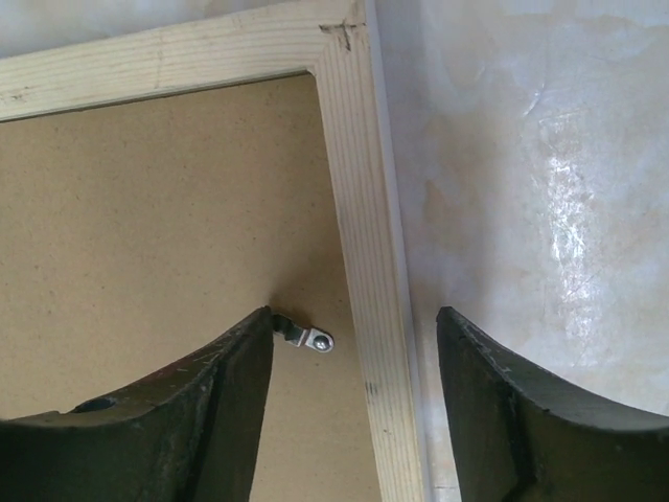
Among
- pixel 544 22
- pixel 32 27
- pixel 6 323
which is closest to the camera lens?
pixel 544 22

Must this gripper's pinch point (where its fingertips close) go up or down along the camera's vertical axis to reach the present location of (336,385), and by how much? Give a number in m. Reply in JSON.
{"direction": "down", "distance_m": 0.029}

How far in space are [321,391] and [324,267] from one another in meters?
0.05

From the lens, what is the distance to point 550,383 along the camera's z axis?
0.08m

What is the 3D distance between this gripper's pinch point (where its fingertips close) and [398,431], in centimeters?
4.7

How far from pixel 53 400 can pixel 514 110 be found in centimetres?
21.8

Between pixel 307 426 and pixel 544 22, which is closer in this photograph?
pixel 544 22

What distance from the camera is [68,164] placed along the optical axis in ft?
0.54

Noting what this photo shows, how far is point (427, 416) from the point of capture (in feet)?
0.54

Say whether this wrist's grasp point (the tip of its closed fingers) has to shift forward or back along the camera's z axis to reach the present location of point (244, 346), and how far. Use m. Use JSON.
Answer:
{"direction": "back", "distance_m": 0.039}

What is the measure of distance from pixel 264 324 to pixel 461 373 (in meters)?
0.06

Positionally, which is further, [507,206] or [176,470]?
[507,206]

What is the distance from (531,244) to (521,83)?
48 millimetres

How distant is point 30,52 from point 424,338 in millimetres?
161

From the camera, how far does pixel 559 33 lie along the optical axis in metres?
0.12

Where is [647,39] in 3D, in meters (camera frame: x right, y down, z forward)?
(0.082, -0.056, 0.112)

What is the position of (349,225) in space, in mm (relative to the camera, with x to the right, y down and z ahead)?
(5, -8, 140)

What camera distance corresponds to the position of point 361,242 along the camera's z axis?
0.461 feet

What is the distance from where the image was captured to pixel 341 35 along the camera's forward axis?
0.12 meters

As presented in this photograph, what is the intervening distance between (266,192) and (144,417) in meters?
0.10

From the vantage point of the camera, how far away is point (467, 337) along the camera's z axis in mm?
112

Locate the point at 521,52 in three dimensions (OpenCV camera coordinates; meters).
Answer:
(0.051, -0.054, 0.120)

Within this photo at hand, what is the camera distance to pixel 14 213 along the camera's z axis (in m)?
0.18

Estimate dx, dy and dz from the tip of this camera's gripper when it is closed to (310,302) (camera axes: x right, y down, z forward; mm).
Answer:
(-15, -4, 8)

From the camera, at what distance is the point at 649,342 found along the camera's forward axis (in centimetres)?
13.7

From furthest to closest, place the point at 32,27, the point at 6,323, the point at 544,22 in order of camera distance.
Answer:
the point at 6,323 → the point at 32,27 → the point at 544,22
